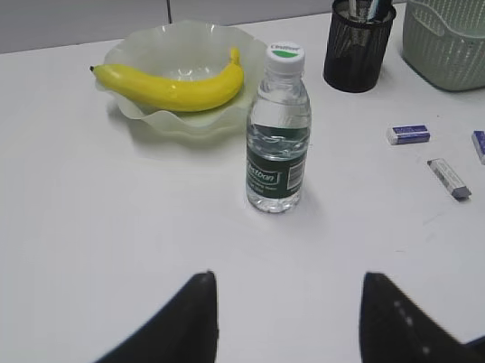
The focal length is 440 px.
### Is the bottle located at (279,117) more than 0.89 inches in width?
Yes

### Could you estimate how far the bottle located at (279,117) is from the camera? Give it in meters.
Estimated at 0.367 meters.

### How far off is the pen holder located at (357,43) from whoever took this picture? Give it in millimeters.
I'd say 560 millimeters.

